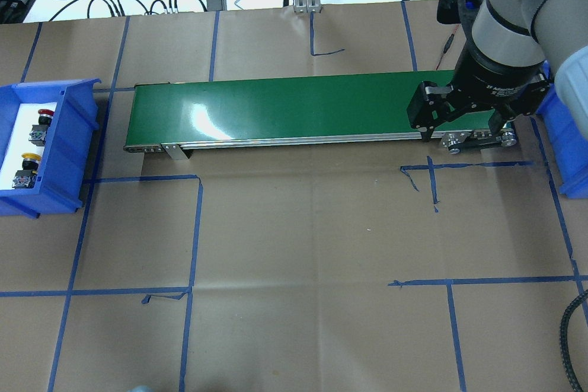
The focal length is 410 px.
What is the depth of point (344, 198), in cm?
85.9
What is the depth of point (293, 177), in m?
0.88
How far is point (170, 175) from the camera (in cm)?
90.3
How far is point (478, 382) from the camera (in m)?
0.71
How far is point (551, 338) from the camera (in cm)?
73.0
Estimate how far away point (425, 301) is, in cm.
76.7
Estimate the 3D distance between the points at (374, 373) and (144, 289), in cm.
45.5
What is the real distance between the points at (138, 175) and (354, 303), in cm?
53.2
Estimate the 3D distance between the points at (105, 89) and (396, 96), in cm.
69.1
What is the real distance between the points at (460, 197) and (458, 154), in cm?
9.6
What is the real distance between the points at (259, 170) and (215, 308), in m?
0.29
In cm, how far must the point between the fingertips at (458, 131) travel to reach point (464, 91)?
12.3
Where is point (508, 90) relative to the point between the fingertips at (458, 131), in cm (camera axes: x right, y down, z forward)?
-0.4, -2.4, -14.3
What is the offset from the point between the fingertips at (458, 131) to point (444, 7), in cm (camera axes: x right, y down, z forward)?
-5.4, -12.2, -10.4
